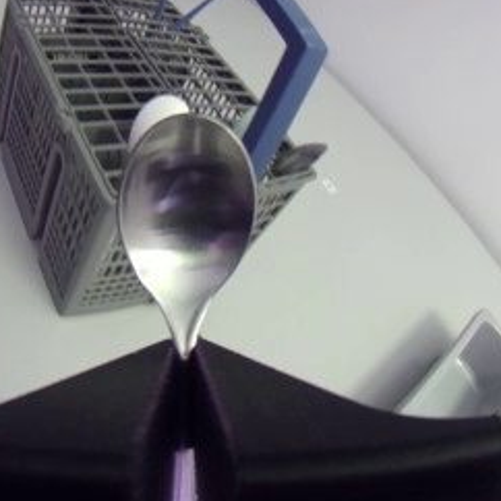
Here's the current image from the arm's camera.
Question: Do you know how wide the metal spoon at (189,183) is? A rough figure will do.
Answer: roughly 26 millimetres

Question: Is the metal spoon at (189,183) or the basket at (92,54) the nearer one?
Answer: the metal spoon

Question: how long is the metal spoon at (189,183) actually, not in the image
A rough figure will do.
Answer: roughly 38 millimetres

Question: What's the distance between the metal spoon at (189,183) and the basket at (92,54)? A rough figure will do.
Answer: roughly 220 millimetres

